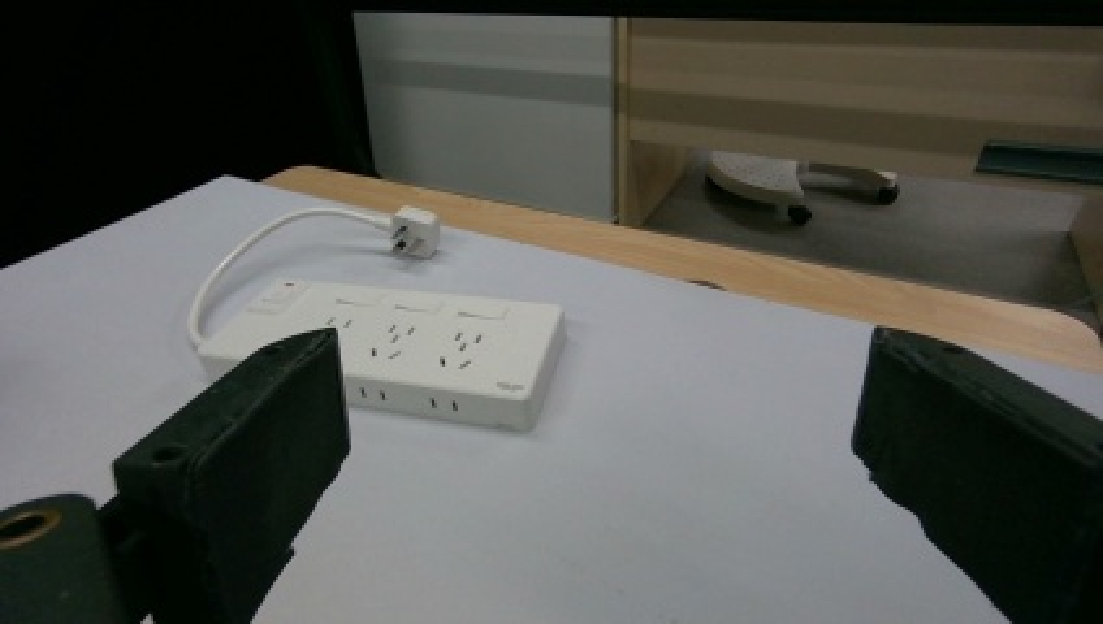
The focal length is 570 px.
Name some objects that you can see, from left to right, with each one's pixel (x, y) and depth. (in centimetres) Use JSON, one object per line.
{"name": "white power strip", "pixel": [490, 362], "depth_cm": 31.8}
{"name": "office chair base", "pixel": [885, 183], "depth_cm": 178.2}

